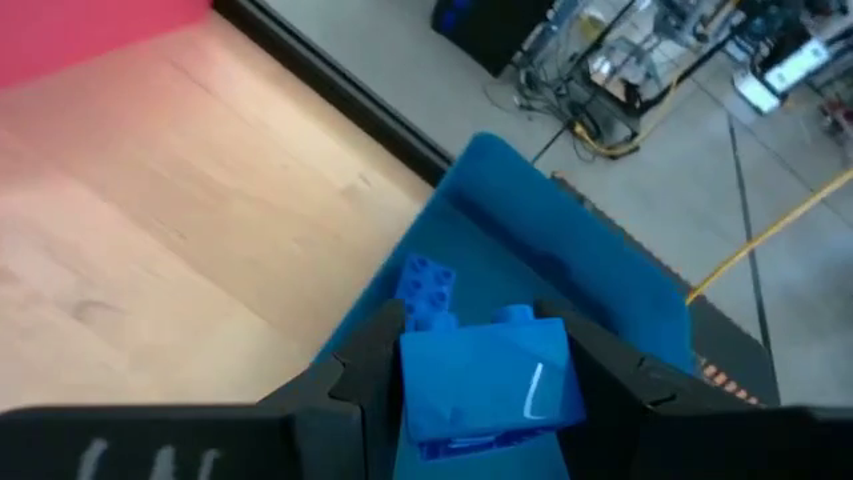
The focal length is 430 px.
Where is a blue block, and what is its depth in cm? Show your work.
Location: (489, 379)
Edges: (406, 398), (575, 374)
Size in pixels = sqrt((575 - 406)^2 + (398 - 374)^2) = 171 px
True size ≈ 3.1 cm
Depth = focal length * true size / size in pixels = 430 * 3.1 / 171 = 7.8 cm
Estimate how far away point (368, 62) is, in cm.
174.2
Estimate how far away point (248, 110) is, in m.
0.267
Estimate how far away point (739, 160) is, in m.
3.437
